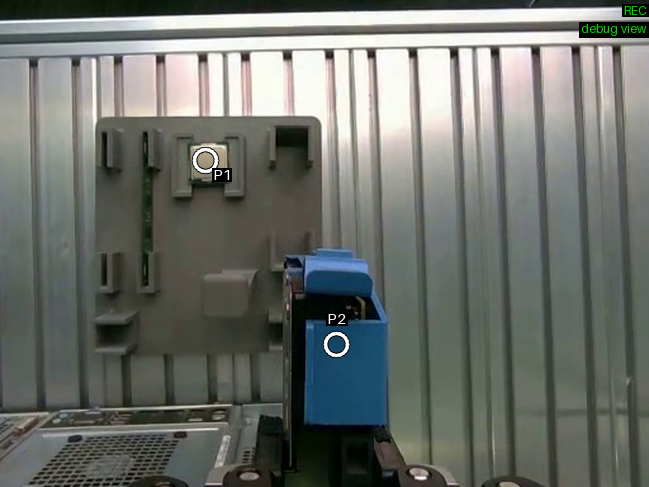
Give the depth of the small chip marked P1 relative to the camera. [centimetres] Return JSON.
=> {"answer_cm": 44.4}
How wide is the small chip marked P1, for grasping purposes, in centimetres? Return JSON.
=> {"answer_cm": 3.3}
